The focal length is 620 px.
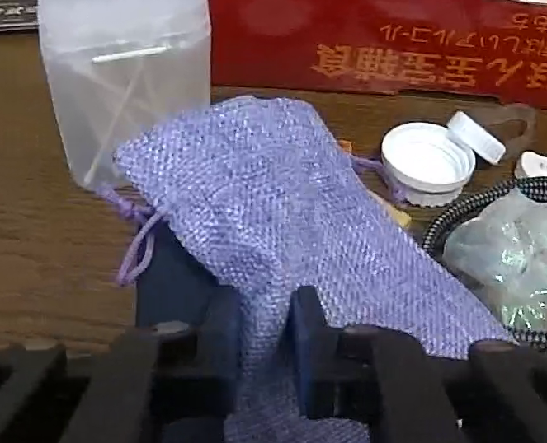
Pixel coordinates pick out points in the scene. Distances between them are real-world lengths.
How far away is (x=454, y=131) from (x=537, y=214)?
8.6 cm

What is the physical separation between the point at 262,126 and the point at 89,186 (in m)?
0.117

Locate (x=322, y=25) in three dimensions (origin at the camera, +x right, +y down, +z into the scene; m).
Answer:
(0.023, -0.092, 0.278)

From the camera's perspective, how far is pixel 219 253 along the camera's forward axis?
0.477ft

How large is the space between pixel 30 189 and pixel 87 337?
85mm

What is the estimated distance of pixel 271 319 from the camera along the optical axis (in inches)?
5.44

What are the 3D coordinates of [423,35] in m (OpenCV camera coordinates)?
(0.072, -0.088, 0.278)

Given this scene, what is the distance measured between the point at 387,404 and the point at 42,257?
7.33 inches

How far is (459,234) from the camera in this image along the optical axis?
20.7 centimetres

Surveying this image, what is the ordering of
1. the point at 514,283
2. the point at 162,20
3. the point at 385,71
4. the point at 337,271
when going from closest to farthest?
the point at 337,271
the point at 514,283
the point at 162,20
the point at 385,71

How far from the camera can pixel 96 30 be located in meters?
0.208

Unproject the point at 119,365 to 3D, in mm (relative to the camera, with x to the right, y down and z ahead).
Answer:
(-23, 22, 90)

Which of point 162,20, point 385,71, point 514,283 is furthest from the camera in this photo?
point 385,71

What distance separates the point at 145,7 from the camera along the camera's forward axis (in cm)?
21.3

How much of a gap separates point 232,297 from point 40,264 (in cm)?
12.5

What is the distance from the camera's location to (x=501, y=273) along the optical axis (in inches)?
7.47

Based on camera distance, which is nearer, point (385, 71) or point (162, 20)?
point (162, 20)

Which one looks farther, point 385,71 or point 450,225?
point 385,71

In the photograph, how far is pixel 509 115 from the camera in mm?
296

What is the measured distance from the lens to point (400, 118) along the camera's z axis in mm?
300

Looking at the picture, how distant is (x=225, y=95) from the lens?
0.309m
